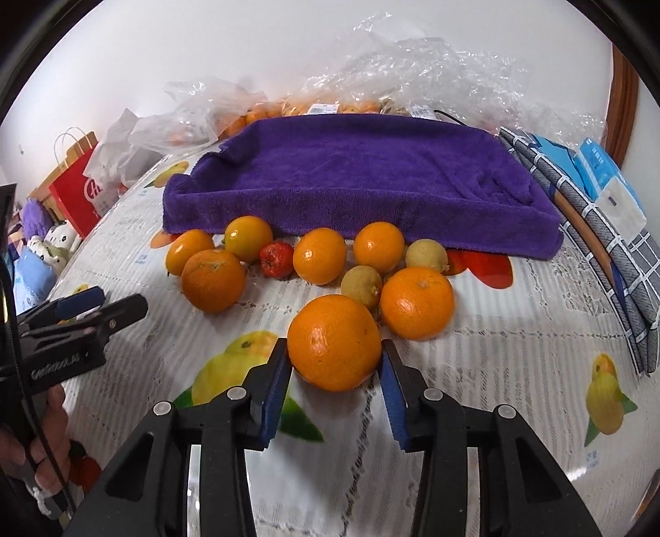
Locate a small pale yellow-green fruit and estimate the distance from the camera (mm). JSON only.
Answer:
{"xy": [362, 286], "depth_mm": 137}

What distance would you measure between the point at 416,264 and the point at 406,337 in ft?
0.144

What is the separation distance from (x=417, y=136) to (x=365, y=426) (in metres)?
0.328

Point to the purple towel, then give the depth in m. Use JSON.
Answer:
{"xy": [351, 182], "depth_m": 0.226}

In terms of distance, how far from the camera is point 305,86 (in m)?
0.367

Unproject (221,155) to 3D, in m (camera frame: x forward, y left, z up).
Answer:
(0.230, 0.121, 0.136)

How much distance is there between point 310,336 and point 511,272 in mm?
155

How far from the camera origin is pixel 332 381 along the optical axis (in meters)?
0.100

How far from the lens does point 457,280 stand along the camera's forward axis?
158 millimetres

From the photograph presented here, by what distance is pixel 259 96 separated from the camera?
367mm

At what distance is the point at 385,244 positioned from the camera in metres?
0.148

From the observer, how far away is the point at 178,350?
0.135 meters

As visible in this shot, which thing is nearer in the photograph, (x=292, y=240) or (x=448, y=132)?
(x=292, y=240)

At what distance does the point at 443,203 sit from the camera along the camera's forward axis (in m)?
0.152

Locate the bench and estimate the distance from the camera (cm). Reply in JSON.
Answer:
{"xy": [516, 364], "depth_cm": 11.6}

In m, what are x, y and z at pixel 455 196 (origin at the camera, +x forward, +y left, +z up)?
(0.208, -0.112, 0.079)

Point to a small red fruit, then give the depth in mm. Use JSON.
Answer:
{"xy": [275, 259], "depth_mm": 158}

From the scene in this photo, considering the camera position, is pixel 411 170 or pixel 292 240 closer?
pixel 292 240

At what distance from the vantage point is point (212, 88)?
10.20 inches

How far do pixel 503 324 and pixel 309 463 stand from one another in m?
0.136

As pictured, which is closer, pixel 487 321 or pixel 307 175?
pixel 487 321
